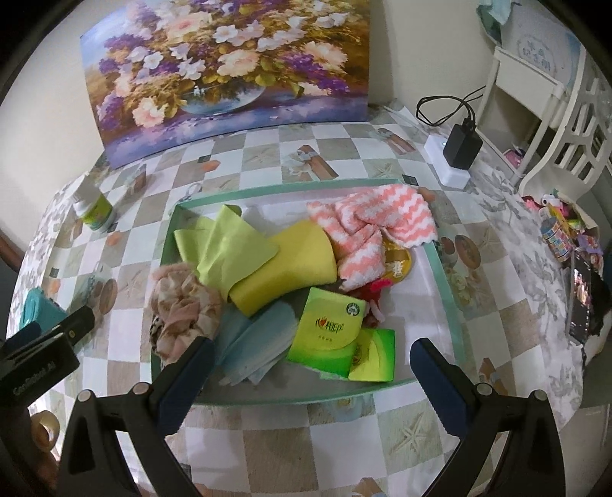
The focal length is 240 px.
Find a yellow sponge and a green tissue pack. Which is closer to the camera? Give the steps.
Yellow sponge: pixel (305, 261), depth ≈ 19.2 cm
Green tissue pack: pixel (324, 344), depth ≈ 16.4 cm
Comparison: 16.4 < 19.2
Answer: green tissue pack
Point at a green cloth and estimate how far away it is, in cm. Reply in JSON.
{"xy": [226, 249], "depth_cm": 23.0}
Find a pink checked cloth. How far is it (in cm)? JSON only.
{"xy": [355, 223], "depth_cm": 21.2}
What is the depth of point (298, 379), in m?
0.20
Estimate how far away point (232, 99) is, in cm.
33.9
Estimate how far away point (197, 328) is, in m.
0.16
